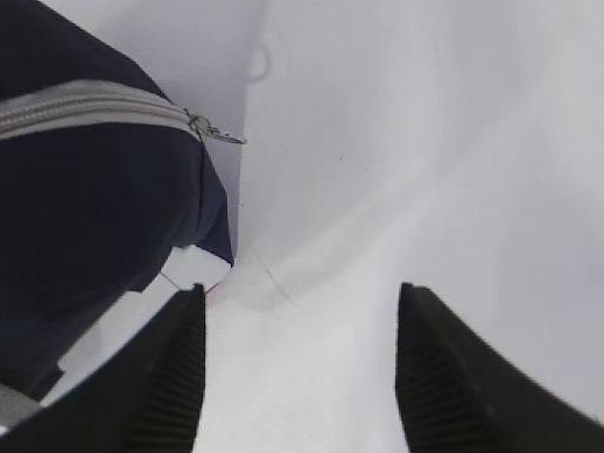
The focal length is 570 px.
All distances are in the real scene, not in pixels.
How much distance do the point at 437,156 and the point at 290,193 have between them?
91 millimetres

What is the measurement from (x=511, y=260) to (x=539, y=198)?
1.55 inches

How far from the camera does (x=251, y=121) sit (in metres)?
0.351

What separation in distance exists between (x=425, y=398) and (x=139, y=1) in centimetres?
33.2

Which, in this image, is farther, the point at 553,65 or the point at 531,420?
the point at 553,65

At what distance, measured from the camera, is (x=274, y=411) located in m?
0.352

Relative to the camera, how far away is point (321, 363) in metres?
0.348

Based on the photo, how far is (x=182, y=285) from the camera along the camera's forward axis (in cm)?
33.9

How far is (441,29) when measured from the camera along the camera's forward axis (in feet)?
1.105

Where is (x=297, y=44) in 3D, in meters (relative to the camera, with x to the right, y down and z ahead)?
(-0.002, -0.111, 0.347)

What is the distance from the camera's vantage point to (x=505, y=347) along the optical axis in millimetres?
337

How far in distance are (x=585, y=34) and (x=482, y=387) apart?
0.313 metres

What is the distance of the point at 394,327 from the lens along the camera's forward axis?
1.126ft

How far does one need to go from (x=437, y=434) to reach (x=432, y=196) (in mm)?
257

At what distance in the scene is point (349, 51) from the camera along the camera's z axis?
1.126 ft

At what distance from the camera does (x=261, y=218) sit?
351 millimetres

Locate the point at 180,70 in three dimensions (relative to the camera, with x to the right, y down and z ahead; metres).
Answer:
(-0.076, -0.098, 0.354)

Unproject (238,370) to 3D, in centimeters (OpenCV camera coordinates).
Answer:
(-3.9, 8.8, 35.4)

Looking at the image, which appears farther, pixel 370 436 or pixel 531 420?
pixel 370 436

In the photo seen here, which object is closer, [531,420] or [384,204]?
[531,420]

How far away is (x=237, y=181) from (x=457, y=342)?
270 mm
